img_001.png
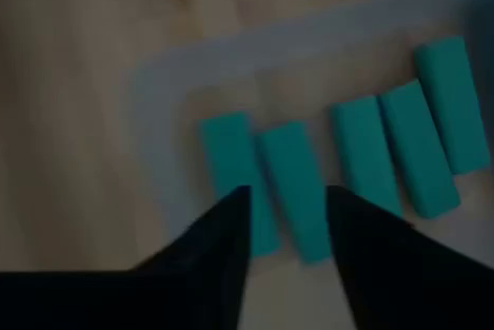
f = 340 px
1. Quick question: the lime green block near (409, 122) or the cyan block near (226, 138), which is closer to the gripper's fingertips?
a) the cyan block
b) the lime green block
a
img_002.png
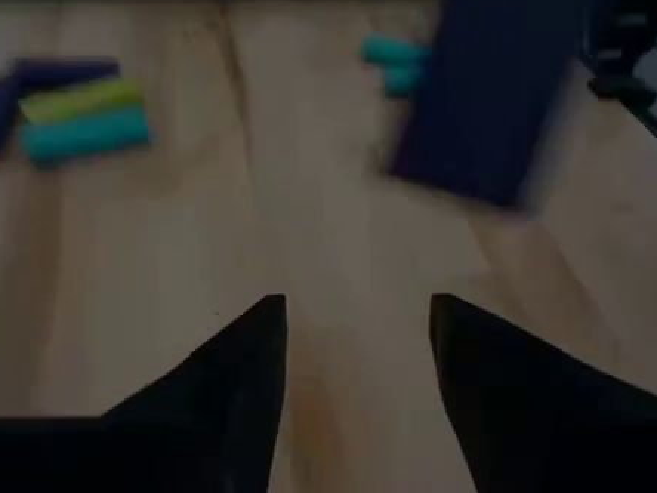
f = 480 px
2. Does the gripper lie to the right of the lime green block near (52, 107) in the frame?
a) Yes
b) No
a
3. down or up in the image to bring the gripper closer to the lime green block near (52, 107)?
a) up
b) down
a
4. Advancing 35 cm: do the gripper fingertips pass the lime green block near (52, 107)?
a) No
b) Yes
b
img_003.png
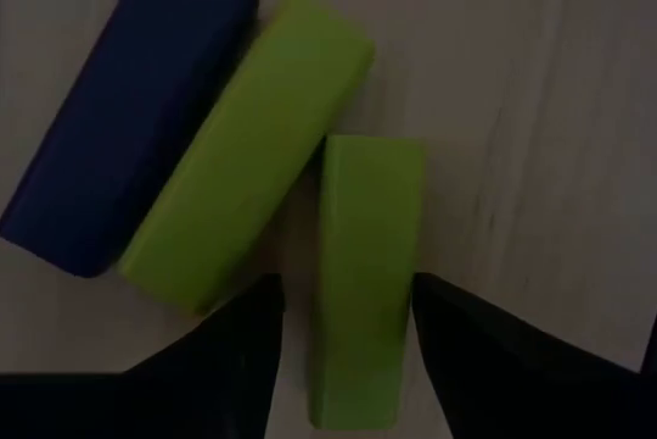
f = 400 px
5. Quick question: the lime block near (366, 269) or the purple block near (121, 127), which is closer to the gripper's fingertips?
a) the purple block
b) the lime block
b
